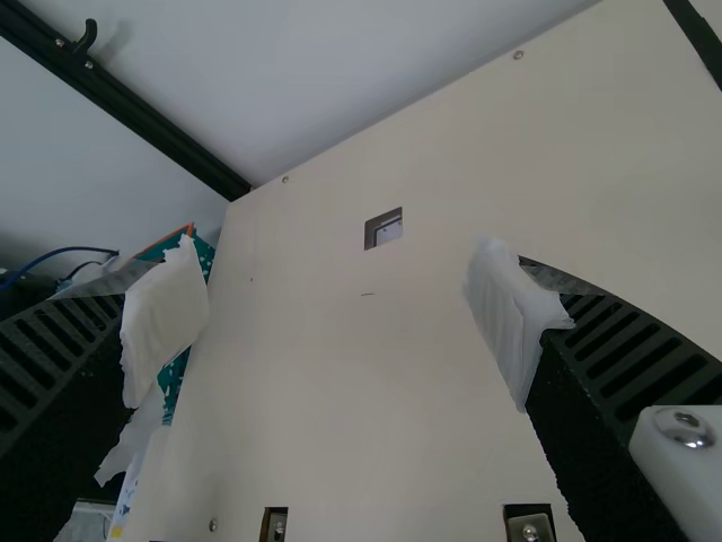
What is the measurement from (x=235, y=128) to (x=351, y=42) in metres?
0.276

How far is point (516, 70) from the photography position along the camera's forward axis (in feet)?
1.949

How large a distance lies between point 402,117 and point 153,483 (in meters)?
0.674

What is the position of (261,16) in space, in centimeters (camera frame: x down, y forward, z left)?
(-37.1, 64.2, 14.7)

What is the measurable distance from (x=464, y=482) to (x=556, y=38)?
0.552 m

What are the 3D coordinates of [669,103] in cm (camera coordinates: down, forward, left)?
(-17.0, 44.5, -31.3)

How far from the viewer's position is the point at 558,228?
45.7cm

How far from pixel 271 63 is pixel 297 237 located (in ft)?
0.918

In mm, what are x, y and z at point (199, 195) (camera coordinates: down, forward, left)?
(-162, 961, 354)

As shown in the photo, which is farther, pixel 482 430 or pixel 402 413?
pixel 402 413

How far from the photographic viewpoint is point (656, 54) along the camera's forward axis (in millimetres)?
479

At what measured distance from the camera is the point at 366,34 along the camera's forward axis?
0.656m

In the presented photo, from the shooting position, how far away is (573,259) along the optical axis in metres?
0.433

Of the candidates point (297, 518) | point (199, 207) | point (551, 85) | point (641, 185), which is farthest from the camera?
point (199, 207)

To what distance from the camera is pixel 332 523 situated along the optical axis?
0.456m

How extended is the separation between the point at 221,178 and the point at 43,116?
12.87 inches

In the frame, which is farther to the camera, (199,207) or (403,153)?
(199,207)

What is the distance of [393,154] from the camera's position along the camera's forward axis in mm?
669

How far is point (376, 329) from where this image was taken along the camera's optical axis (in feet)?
1.772

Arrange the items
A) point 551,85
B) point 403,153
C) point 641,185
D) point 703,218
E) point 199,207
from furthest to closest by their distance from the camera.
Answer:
point 199,207 → point 403,153 → point 551,85 → point 641,185 → point 703,218

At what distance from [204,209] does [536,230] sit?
76.2 cm

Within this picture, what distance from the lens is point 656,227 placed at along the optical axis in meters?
0.401

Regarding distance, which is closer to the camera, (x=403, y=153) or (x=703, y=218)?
(x=703, y=218)
